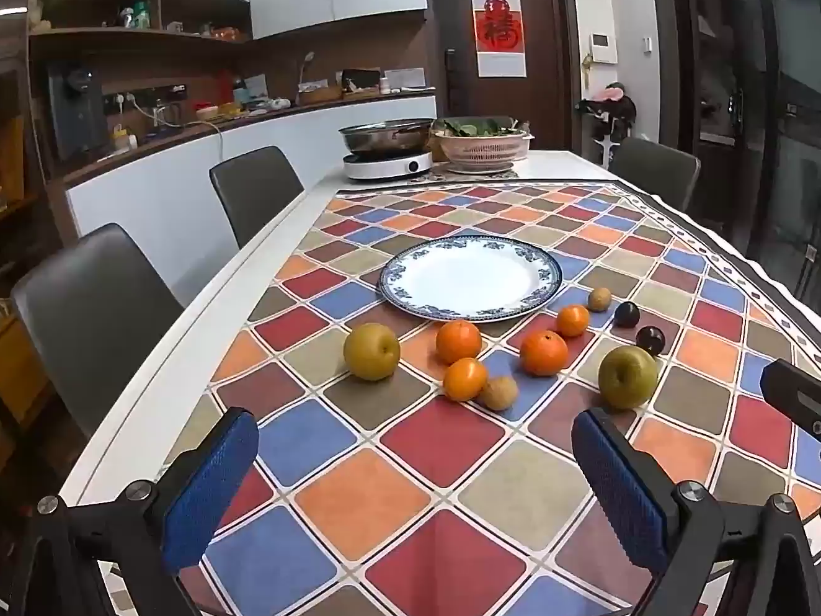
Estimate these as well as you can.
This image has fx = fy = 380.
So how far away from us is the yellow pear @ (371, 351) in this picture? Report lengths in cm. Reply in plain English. Close to 30.0 cm.
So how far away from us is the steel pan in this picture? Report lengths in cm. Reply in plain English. Close to 90.0 cm.
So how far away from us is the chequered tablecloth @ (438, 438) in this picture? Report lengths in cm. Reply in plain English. Close to 26.3 cm.
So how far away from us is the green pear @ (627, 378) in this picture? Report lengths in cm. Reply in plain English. Close to 24.2 cm.
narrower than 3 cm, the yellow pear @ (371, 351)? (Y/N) N
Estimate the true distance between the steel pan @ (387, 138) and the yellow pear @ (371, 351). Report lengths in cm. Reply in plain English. The distance is about 75.3 cm.
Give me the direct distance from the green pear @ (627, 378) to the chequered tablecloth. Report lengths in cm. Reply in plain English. Looks like 14.5 cm.
